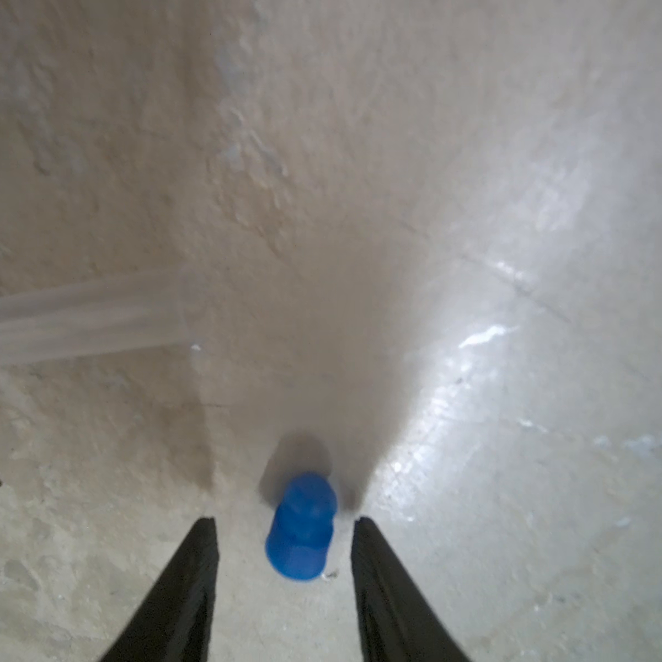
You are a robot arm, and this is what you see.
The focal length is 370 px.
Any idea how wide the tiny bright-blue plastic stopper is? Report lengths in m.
0.015 metres.
